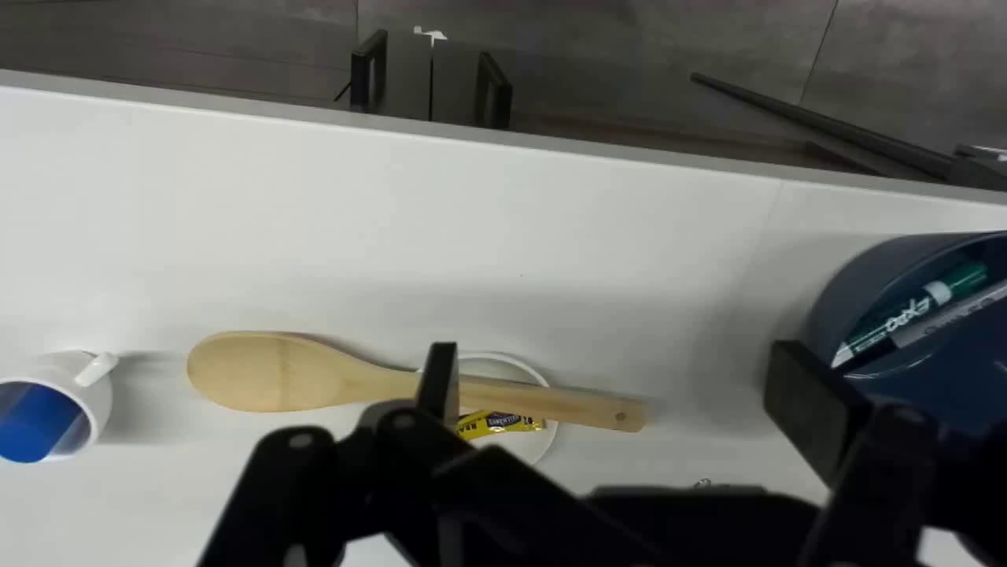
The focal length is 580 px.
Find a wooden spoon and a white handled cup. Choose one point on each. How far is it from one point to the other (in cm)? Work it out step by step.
Wooden spoon: at (346, 383), depth ~ 36.6 cm
White handled cup: at (97, 398), depth ~ 34.8 cm
Offset across the image ~ 14.5 cm
Depth offset = 36.6 - 34.8 = 1.8 cm
Straight-line distance = sqrt(offset across the image**2 + depth offset**2) = sqrt(14.5**2 + 1.8**2) = 14.6 cm
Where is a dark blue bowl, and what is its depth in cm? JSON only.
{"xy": [858, 291], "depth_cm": 36.6}
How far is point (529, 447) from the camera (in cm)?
42.6
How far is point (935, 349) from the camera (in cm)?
43.4
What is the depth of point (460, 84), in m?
1.138
